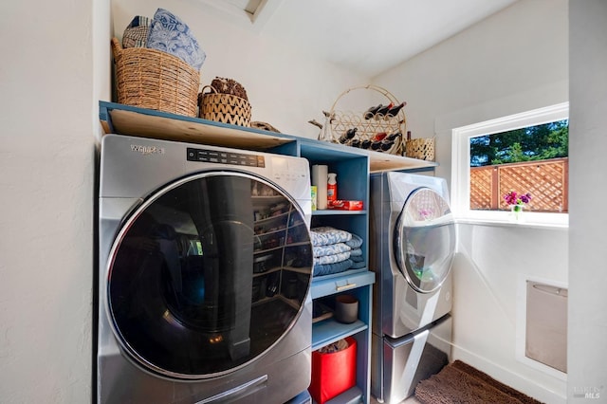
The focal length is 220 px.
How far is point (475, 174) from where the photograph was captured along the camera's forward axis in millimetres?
1850

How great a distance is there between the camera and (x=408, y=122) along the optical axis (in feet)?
6.98

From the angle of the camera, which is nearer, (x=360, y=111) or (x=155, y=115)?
(x=155, y=115)

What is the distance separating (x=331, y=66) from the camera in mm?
2086

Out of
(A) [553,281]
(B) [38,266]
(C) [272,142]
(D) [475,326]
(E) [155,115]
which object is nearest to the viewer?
(B) [38,266]

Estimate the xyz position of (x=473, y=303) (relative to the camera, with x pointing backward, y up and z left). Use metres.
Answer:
(-1.72, -0.78, -1.31)

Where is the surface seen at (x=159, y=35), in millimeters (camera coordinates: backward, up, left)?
(-904, 674, 582)

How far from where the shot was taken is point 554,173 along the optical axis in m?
1.50

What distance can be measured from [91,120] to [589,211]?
1.44 m

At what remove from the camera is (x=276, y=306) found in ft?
2.94

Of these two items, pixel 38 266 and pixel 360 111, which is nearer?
pixel 38 266

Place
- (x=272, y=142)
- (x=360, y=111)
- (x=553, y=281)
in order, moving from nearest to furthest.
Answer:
(x=272, y=142) → (x=553, y=281) → (x=360, y=111)

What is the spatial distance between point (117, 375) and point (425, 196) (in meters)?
1.69

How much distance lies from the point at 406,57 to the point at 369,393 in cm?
266

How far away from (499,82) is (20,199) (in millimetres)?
2503

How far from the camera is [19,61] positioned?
1.89 ft

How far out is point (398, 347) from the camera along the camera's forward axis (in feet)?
4.48

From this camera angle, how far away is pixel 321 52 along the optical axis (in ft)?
6.35

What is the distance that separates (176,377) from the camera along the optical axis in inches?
28.0

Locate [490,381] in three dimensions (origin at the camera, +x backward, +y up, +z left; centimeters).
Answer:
(-157, -126, -131)

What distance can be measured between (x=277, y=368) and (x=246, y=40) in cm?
202

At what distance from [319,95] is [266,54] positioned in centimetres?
54

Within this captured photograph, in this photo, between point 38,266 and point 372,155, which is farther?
point 372,155
